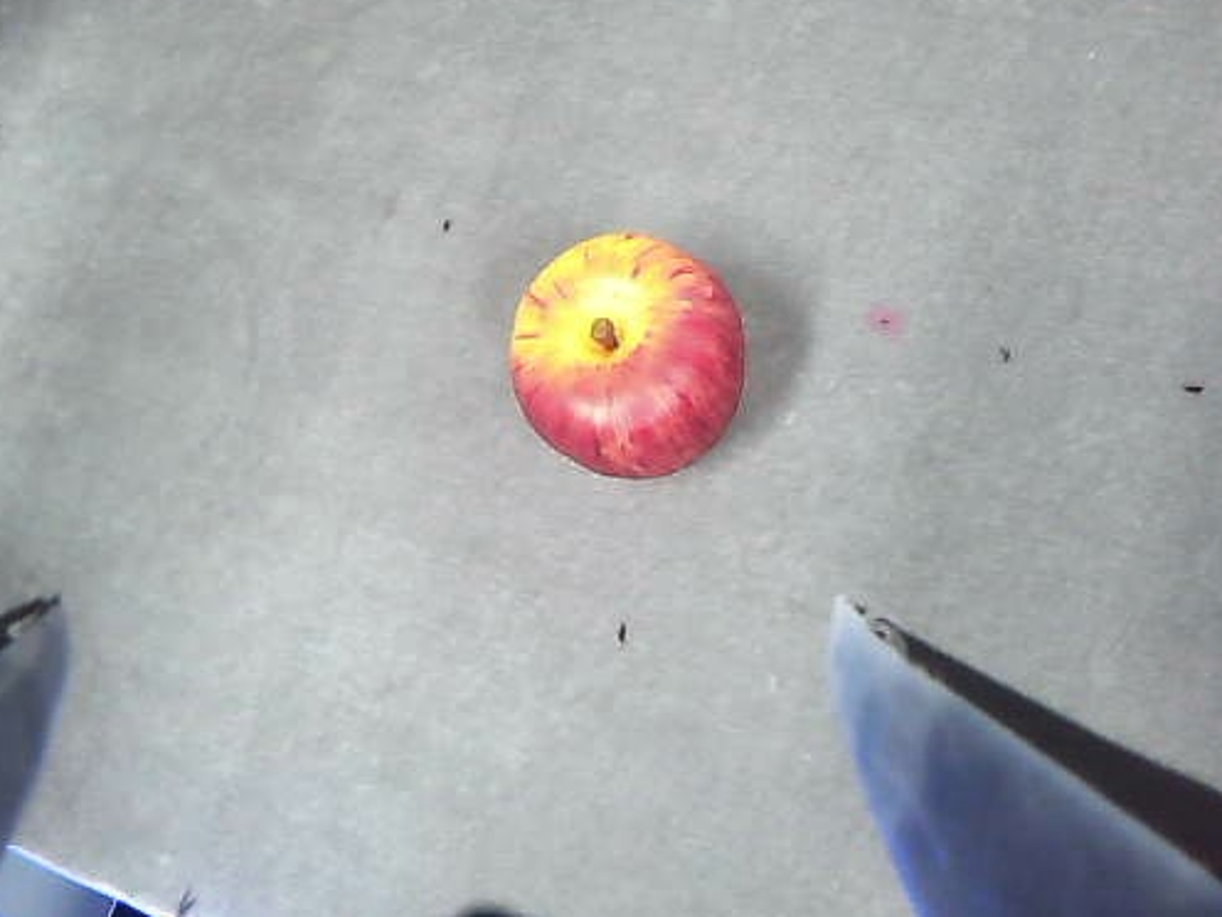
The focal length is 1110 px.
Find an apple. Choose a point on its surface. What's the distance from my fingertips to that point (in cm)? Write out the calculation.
Where the fingertips would meet: pixel (474, 627), depth ~ 13.4 cm
Apple: pixel (629, 353), depth ~ 32.0 cm
Forward = object depth - fingertip depth = 32.0 - 13.4 = 18.6 cm
Right of the fingertips ~ 4.5 cm
Down from the fingertips ~ -4.3 cm
Distance = sqrt(forward**2 + right**2 + down**2) = sqrt(18.6**2 + 4.5**2 + (-4.3)**2) = 19.6 cm
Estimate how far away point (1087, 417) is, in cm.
34.0
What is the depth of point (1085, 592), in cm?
32.4
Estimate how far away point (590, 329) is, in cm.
32.6
